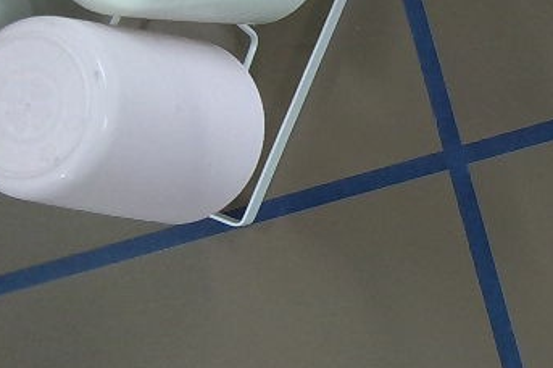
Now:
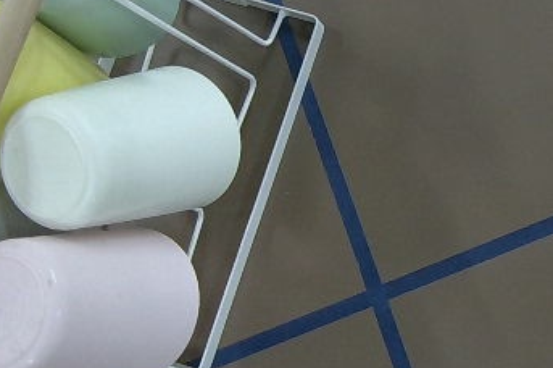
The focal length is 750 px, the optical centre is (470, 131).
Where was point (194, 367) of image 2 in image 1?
[236, 217]
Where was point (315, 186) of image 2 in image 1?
[391, 23]
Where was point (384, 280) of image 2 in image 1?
[465, 140]
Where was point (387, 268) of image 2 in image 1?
[470, 128]
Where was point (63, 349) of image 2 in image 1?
[110, 164]
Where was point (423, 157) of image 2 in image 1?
[523, 2]
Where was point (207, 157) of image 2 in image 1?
out of view
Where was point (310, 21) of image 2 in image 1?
out of view
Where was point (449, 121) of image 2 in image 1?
out of view
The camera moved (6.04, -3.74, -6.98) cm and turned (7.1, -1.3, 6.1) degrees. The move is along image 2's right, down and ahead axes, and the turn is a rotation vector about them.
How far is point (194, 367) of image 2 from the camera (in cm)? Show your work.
In image 1: (236, 217)
Lens distortion: small
Corrected for the turn = (236, 217) rotated by (-7.1, 1.3, -6.1) degrees = (265, 336)
Shift in x = 265 - 194 = 71 px
Pixels from centre = 265 - 470 = -205 px
Depth = (focal length * move right - pixels from centre * move ahead) / shift = (750 * 6.04 - (-205) * (-6.98)) / 71 = (4530 - 1430.9) / 71 = 3099.1 / 71 = 43.6 cm
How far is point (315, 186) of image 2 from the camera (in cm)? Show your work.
In image 1: (391, 23)
Lens distortion: small
Corrected for the turn = (391, 23) rotated by (-7.1, 1.3, -6.1) degrees = (403, 125)
Shift in x = 403 - 315 = 88 px
Pixels from centre = 403 - 470 = -67 px
Depth = (focal length * move right - pixels from centre * move ahead) / shift = (750 * 6.04 - (-67) * (-6.98)) / 88 = (4530 - 467.66) / 88 = 4062.34 / 88 = 46.2 cm
